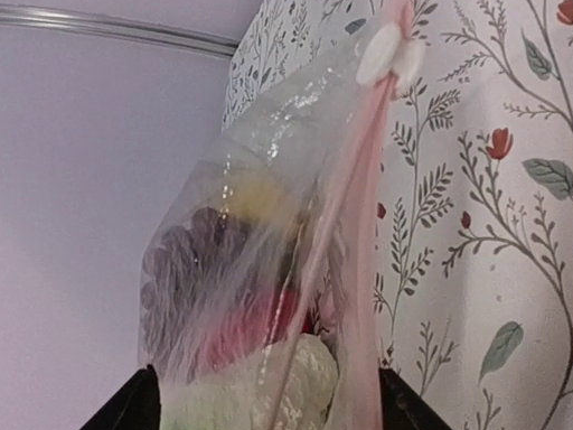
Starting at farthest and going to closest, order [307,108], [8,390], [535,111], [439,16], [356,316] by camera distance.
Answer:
[8,390], [307,108], [356,316], [439,16], [535,111]

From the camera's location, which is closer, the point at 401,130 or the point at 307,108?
the point at 401,130

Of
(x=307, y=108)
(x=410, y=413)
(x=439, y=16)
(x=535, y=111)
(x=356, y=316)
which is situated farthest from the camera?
(x=307, y=108)

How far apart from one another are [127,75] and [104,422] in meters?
0.682

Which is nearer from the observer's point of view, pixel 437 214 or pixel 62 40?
pixel 437 214

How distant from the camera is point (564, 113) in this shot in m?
0.099

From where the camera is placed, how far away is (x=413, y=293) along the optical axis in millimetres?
163

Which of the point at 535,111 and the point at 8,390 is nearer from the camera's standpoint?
the point at 535,111

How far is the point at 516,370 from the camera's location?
106 mm

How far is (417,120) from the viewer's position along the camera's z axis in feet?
0.567

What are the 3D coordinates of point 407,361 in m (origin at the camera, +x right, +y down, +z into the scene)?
(0.055, 0.066, 0.158)

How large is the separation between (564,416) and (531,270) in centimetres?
4.9

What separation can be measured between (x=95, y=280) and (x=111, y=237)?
0.076m

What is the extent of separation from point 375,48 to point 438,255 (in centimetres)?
12.5

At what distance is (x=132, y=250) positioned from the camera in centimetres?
59.4

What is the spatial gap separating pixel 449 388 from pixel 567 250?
71mm

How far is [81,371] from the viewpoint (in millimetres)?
534

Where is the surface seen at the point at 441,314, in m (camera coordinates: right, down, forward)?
(0.063, 0.041, 0.144)

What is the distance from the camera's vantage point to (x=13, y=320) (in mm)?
501

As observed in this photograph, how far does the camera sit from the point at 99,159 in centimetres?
59.0

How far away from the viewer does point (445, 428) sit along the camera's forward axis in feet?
0.214

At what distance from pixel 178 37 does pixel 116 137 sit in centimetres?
22.7

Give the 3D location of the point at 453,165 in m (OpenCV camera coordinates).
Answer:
(0.070, -0.020, 0.149)
